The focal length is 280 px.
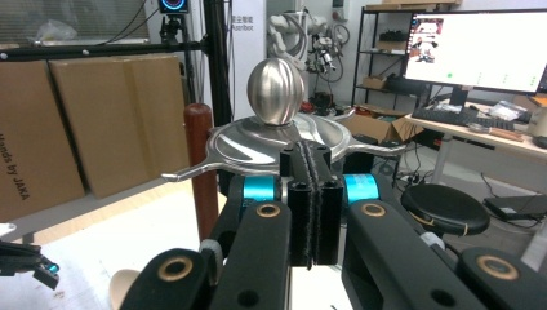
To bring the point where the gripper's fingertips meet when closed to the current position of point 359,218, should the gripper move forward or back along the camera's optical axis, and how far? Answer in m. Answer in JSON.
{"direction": "back", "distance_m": 0.045}

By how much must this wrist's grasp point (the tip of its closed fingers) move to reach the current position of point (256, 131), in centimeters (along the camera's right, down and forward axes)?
(-1.9, -1.9, 4.4)

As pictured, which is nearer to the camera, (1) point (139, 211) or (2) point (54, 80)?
(1) point (139, 211)

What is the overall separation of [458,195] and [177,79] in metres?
1.907

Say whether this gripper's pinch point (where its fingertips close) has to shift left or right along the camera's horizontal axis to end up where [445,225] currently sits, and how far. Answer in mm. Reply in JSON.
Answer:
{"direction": "right", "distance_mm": 618}

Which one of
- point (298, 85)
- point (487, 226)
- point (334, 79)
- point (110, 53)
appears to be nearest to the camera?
point (298, 85)

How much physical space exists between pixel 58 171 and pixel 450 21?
246.2 cm

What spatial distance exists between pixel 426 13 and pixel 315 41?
184.3cm

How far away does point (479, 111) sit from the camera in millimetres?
1551

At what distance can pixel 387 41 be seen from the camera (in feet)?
9.832

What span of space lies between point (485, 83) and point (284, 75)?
5.605 feet

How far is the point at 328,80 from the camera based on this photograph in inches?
143.86

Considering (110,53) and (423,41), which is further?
(423,41)

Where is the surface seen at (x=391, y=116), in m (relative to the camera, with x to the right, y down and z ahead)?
(1.187, -0.376, 2.825)

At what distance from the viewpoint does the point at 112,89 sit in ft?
5.927

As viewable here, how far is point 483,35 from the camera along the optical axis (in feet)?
4.505

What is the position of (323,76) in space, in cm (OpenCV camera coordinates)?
(65.0, -101.9, 370.0)

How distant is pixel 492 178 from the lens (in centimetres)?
228.8

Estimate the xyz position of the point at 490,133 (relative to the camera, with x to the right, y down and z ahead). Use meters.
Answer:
(0.999, -0.094, 1.281)

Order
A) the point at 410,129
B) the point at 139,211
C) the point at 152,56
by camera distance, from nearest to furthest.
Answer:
the point at 139,211, the point at 152,56, the point at 410,129

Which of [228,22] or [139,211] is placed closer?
[139,211]

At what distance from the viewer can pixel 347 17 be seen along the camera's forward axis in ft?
10.751

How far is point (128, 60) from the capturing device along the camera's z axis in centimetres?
183.2

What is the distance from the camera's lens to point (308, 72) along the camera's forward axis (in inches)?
129.27

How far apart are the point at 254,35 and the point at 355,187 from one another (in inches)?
103.50

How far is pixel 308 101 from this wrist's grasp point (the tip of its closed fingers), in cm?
348.3

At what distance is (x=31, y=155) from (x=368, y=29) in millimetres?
3299
